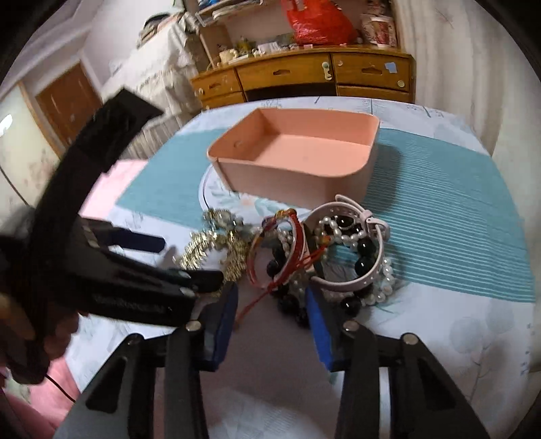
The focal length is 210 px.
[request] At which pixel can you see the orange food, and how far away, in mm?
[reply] No orange food in view, so I can't say.
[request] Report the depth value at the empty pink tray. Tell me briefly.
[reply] Around 250 mm.
